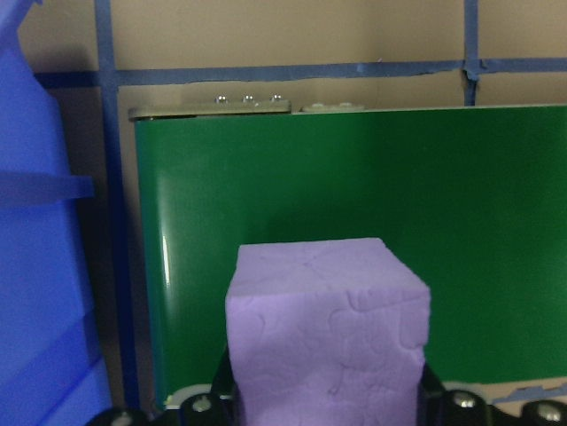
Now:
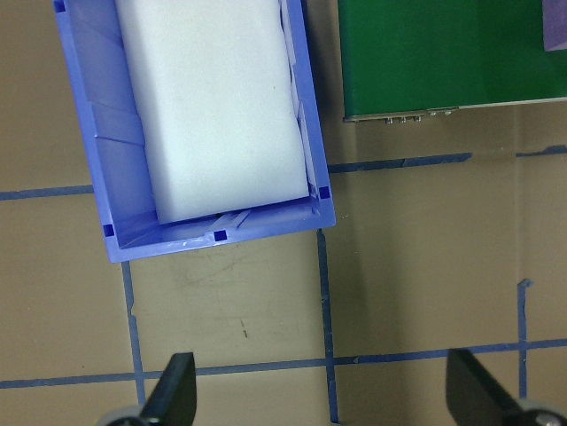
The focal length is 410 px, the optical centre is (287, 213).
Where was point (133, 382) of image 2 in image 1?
out of view
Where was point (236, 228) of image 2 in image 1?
out of view
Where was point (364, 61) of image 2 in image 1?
[185, 312]
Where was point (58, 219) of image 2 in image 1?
out of view
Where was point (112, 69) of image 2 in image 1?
out of view
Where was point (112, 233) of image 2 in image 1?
out of view
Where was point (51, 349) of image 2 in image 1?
out of view
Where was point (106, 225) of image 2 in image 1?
out of view
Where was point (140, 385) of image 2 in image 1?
out of view
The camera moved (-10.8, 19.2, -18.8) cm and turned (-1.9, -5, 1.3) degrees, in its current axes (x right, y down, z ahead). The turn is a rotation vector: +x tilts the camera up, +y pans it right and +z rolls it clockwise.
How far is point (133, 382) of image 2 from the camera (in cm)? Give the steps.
Same point in image 1: out of view, so can't triangulate
Estimated depth ≈ 51.9 cm
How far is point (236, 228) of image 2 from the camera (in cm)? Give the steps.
Same point in image 1: out of view, so can't triangulate
Estimated depth ≈ 35.5 cm
